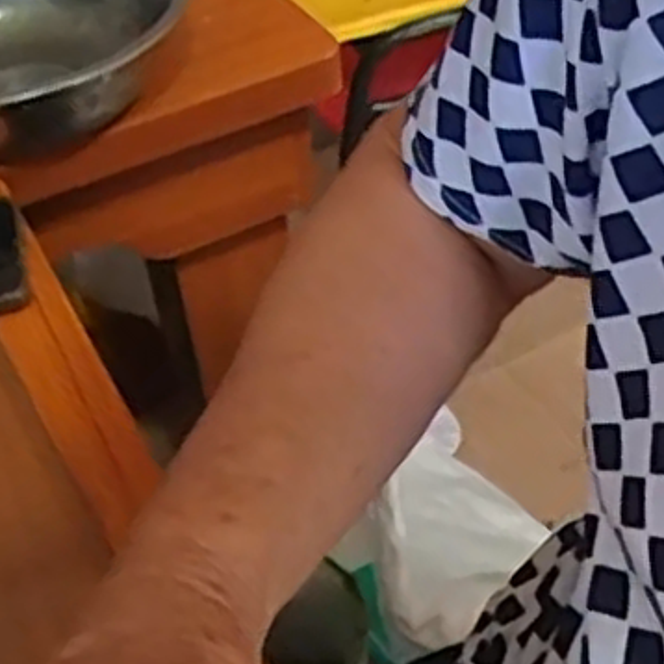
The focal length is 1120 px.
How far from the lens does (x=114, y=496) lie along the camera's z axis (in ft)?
1.39

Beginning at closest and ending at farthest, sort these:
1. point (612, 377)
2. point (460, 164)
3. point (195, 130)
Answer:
1. point (612, 377)
2. point (460, 164)
3. point (195, 130)

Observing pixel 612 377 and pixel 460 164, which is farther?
pixel 460 164

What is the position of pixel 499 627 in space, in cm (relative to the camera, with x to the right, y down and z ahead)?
(6.6, 11.6, 44.6)

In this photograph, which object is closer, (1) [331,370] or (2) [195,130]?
(1) [331,370]

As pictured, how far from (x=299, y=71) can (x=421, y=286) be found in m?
0.31

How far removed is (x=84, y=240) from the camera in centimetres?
64.3

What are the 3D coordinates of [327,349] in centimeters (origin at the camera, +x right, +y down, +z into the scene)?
(-0.1, 0.5, 33.6)

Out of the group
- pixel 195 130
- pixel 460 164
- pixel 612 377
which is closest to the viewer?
pixel 612 377

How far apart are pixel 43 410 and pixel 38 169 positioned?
173mm

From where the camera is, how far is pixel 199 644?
247mm

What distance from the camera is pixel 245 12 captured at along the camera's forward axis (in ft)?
2.25

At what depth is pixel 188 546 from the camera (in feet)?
0.90

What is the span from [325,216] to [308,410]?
8.7 cm

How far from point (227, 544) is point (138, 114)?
1.239 ft

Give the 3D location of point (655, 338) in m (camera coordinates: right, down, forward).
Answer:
(0.085, 0.002, 0.293)

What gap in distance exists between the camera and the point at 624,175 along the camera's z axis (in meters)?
0.28

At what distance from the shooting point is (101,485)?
42.9 cm

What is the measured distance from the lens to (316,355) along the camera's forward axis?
332mm

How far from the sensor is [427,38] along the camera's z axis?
1089mm

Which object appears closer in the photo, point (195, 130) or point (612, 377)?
point (612, 377)

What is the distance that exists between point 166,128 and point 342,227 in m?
0.27

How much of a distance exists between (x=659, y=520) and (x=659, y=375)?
3.7 centimetres
